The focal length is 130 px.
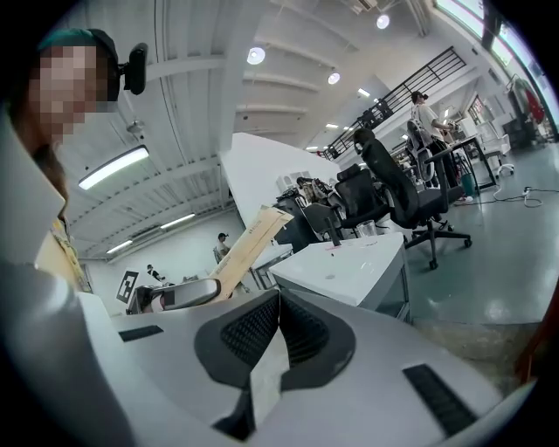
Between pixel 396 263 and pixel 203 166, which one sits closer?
pixel 396 263

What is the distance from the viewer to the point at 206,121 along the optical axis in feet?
4.959

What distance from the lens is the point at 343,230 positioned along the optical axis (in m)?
1.640

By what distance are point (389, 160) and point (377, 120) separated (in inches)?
210.03

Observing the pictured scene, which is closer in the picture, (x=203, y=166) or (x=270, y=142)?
(x=203, y=166)

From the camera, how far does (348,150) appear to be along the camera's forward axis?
4.834 metres

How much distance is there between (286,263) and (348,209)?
1207 millimetres

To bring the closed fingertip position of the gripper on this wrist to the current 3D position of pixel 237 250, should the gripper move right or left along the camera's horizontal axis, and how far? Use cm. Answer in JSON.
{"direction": "left", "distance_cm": 6.4}

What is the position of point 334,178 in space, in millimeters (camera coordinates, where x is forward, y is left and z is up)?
(3821, -1660, 1431)

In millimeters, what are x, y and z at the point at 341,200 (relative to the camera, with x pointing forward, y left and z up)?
(1689, -834, 329)

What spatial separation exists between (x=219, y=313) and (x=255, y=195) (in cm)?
247.6

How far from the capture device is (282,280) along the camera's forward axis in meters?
0.728

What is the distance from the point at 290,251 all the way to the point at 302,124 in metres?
7.201

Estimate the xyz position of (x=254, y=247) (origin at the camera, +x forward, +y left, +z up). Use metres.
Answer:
(0.210, 0.042, -0.037)

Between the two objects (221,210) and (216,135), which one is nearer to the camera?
(216,135)

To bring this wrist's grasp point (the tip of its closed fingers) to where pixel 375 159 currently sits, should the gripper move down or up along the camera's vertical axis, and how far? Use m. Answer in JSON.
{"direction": "up", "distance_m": 0.548}

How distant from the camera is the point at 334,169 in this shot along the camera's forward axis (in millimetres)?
4010

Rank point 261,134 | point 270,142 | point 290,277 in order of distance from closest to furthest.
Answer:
point 290,277 < point 270,142 < point 261,134

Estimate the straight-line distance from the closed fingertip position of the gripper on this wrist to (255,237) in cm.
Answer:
11.8

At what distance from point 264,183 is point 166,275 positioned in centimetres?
469.0

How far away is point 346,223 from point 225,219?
448.2 centimetres

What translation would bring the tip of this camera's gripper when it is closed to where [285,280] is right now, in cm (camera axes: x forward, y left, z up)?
(57.7, -3.1, -25.2)

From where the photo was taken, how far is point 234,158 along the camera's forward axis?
2124 mm

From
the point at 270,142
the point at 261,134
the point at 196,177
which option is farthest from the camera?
the point at 261,134

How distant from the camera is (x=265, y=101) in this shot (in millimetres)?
4178

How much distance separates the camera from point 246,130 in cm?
506.0

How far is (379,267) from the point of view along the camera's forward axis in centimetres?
35.9
